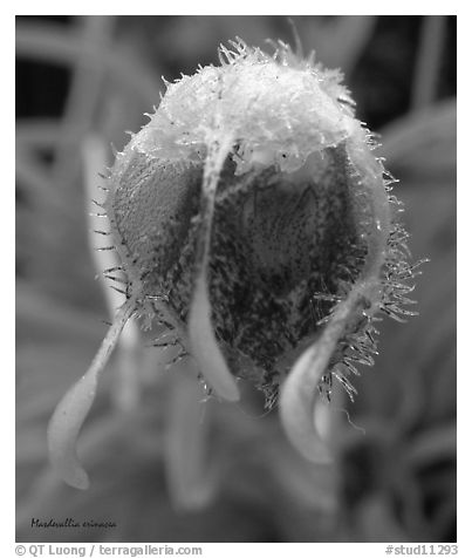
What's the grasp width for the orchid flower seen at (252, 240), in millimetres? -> 10 millimetres.
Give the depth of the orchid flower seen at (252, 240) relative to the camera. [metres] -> 0.042 metres.
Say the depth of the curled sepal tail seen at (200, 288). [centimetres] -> 3.8 centimetres.
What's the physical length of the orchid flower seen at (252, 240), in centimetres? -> 1.6 centimetres.
